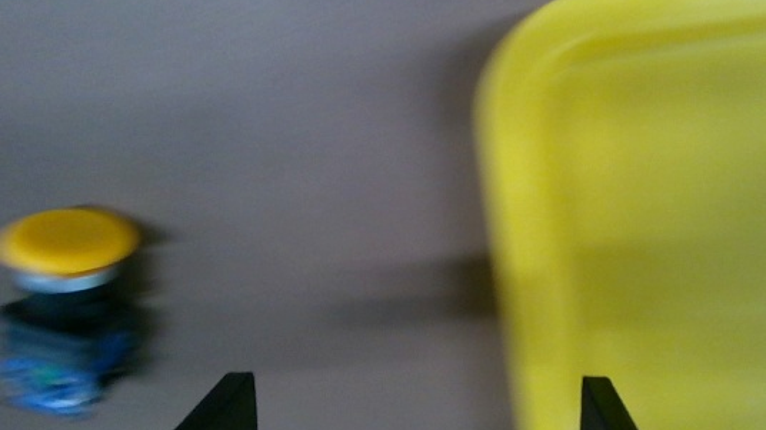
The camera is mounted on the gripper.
how much do i slide the jaws over and up or down so they're lined up on the yellow cap
13 centimetres to the left, 4 centimetres up
Along the approach direction, how far must the gripper still advance to reach the yellow cap?
4 centimetres
